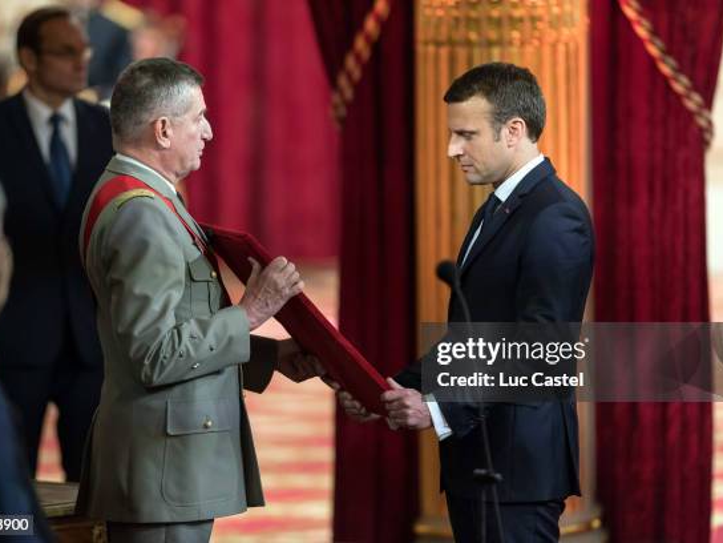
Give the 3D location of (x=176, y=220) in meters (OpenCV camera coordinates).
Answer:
(-0.39, -0.11, 6.81)

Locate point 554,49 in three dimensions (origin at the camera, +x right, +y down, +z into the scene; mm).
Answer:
(619, -708, 10307)

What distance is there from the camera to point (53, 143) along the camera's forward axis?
1039 cm

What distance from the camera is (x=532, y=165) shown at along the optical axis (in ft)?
23.2

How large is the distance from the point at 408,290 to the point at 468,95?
398 cm

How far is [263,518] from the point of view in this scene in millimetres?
12483

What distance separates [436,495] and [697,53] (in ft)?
5.62

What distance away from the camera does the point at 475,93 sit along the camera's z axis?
7.03m

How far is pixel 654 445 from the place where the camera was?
10957 mm

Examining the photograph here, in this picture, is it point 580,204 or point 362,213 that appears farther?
point 362,213

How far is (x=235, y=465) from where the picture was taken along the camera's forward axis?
7022mm

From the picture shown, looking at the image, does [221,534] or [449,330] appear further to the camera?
[221,534]

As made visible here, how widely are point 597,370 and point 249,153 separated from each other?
22.4 meters

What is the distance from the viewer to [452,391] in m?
7.01

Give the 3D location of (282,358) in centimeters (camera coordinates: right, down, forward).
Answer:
(-19, 21, 764)

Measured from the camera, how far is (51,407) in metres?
17.9

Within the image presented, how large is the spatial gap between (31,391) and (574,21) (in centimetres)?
210

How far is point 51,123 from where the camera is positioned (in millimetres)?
10402

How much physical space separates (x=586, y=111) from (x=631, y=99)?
0.90 ft

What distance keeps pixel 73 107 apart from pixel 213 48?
19.9 m

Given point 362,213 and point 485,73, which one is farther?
point 362,213
